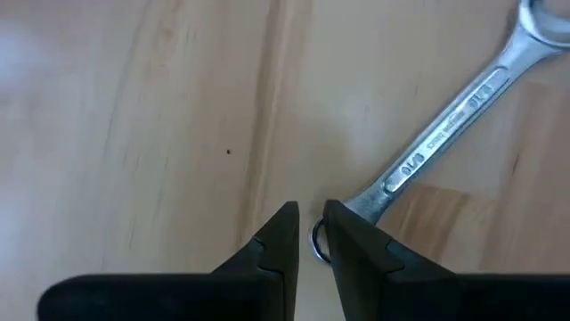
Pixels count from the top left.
I want to know the distance between the gripper fingertips and the wrench near 539,40. Report lengths in inches. Roughly is fine.

4 inches

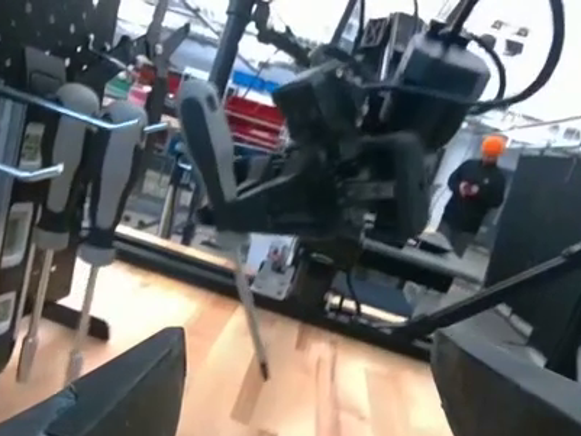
I want to know the distance between the gripper fingertips and the grey-handled screwdriver near 77,96. Report lengths in inches. Roughly is fine.

10 inches

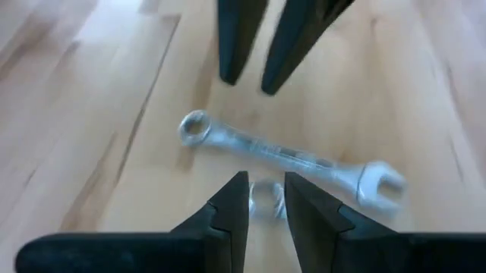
I want to know the distance between the gripper fingertips and the wrench near 360,178. Report lengths in inches. Roughly is fine.

3 inches

